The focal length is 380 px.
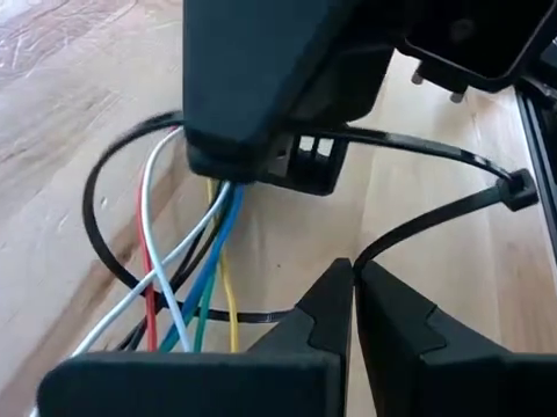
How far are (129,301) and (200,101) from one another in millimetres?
103

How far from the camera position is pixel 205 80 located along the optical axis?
0.063 meters

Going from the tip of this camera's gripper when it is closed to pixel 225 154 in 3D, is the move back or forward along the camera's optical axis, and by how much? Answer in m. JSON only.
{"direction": "back", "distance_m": 0.046}

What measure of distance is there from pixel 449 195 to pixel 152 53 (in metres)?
0.204

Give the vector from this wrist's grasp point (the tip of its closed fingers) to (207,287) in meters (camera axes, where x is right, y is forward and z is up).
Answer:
(-0.049, 0.046, -0.012)

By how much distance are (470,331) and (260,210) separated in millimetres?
134

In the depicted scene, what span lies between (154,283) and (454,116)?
270 mm

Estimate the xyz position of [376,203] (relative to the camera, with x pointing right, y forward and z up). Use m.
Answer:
(0.057, 0.215, 0.003)

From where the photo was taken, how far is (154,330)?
0.137 meters

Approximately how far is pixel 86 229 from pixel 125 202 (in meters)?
0.019

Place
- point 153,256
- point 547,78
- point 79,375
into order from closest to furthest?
point 79,375, point 153,256, point 547,78

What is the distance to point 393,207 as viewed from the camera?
0.218 m

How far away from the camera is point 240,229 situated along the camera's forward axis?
0.581ft

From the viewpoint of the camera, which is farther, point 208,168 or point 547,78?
point 547,78

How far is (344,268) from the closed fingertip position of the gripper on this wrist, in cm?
1.4

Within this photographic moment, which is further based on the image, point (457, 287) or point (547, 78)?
point (547, 78)

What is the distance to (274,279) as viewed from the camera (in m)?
0.168

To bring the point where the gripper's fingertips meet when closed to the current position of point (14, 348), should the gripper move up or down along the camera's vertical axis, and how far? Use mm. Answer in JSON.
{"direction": "down", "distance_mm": 24}

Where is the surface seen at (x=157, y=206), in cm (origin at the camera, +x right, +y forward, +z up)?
(-5.3, 17.0, 0.1)

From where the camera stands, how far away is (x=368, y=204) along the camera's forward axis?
21.3 centimetres

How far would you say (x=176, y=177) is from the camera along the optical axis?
0.182 meters

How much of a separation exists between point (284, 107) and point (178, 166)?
0.131 meters

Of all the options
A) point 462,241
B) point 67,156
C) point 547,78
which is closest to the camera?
point 67,156

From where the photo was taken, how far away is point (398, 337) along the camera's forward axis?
63 millimetres

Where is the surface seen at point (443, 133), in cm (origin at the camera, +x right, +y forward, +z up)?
(12.9, 28.1, 5.8)

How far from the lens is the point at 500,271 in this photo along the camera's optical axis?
0.213 metres

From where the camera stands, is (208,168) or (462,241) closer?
(208,168)
